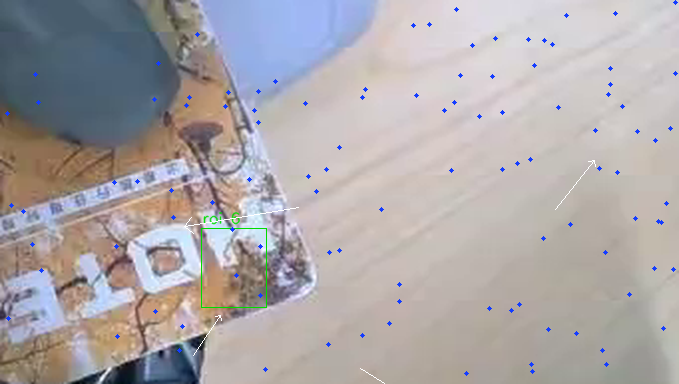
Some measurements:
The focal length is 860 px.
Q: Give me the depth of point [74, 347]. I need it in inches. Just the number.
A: 4.6
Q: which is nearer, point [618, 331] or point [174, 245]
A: point [174, 245]
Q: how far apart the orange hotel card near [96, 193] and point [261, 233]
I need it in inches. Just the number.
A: 1.0
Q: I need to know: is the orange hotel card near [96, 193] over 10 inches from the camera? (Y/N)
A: N
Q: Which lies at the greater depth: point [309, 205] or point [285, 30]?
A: point [309, 205]
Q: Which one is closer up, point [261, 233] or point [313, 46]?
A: point [261, 233]
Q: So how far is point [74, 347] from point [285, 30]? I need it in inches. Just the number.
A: 5.1
